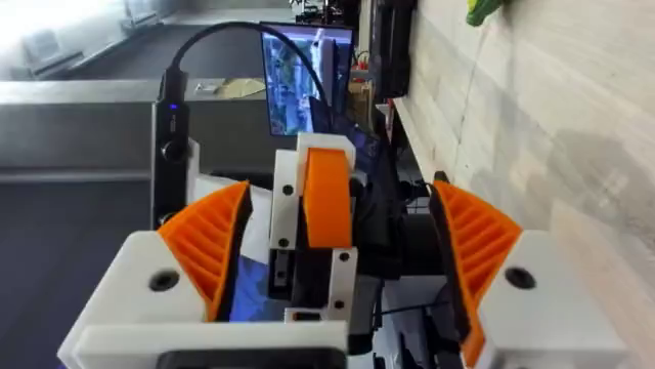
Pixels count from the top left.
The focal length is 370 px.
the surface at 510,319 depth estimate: 10.8 centimetres
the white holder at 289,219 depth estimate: 27.0 centimetres
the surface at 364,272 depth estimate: 38.4 centimetres
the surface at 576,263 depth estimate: 22.6 centimetres
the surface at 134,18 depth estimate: 415.7 centimetres
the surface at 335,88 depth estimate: 126.7 centimetres
